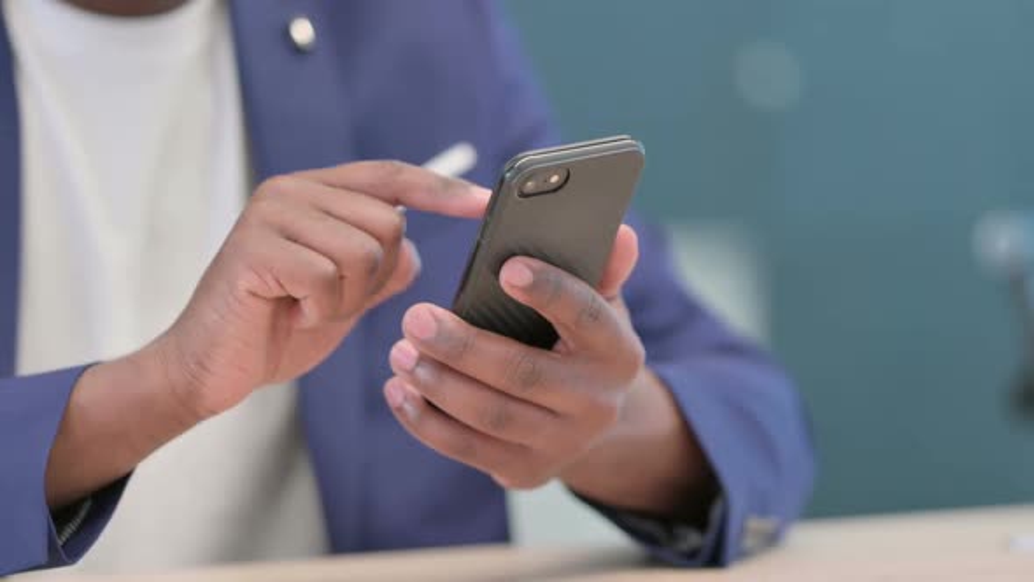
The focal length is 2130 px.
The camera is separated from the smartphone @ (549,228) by 100.6 centimeters.
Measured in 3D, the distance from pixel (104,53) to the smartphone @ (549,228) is 41.7 centimeters.
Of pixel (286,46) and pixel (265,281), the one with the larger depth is pixel (286,46).
